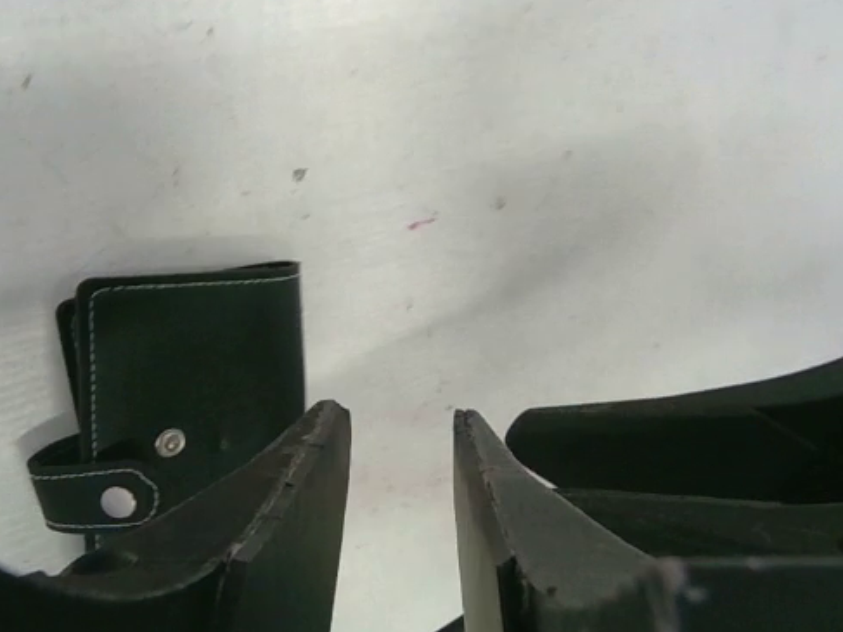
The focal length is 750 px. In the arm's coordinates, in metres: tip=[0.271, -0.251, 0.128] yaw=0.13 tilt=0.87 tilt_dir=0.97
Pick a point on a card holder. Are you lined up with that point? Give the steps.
Card holder: at (180, 343)
Where the gripper would land if lowered straight down: (202, 319)
Error right in the image ≈ -0.008 m
Error up in the image ≈ -0.006 m
Image right, in the arm's axes = (cos(yaw), sin(yaw)) = (cos(0.13), sin(0.13)) = (0.992, 0.130)
Image up, in the arm's axes = (-sin(yaw), cos(yaw)) = (-0.130, 0.992)
Move = error right × image right + error up × image up = -0.008 × (0.992, 0.130) + (-0.006) × (-0.130, 0.992) = (-0.007, -0.007) m
Target = tip + move = (0.271, -0.251) + (-0.007, -0.007) = (0.264, -0.258) m
Length of the move = √((-0.007)² + (-0.007)²) = 0.010 m
Lined up (within 0.02 m)? 0.010 < 0.02, so yes
